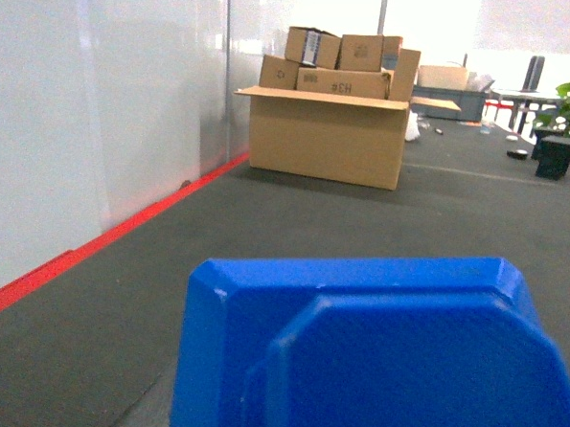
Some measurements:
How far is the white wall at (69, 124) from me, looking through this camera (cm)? 65.3
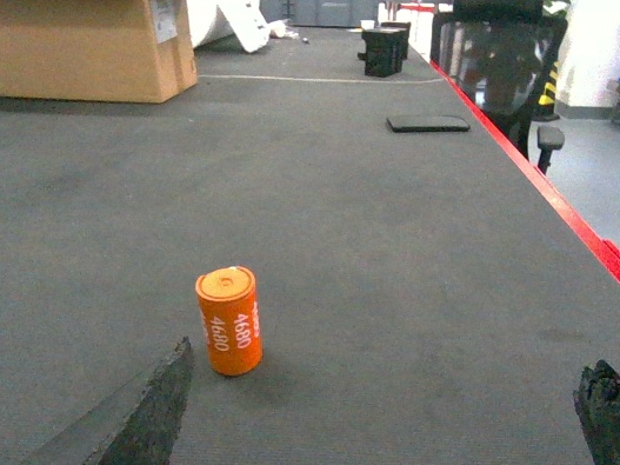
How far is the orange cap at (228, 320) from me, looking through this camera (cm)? 35.0
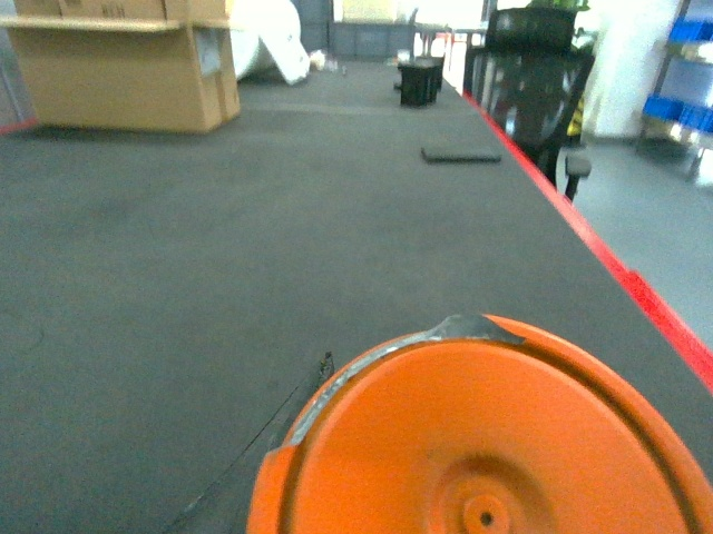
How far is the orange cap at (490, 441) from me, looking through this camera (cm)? 7.8
